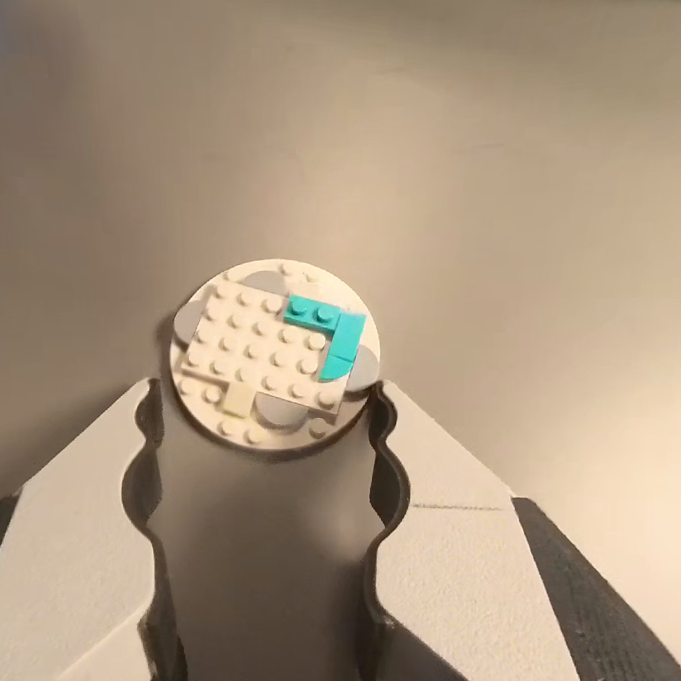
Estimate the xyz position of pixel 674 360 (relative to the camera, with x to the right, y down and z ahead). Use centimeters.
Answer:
(9.8, 0.9, 17.2)

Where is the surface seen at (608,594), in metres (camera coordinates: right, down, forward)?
(0.038, 0.037, 0.075)

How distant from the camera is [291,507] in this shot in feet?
0.457

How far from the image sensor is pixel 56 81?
0.202m

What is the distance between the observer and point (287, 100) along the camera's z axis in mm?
207

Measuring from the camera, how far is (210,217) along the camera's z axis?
0.181m

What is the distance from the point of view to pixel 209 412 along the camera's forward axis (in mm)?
144

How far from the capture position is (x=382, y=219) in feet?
0.613

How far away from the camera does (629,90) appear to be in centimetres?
22.2

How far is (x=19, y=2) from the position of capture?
0.219 meters

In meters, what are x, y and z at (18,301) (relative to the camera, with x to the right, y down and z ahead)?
(-0.107, -0.013, 0.159)

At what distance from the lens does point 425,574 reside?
0.075m

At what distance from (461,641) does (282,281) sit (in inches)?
4.72
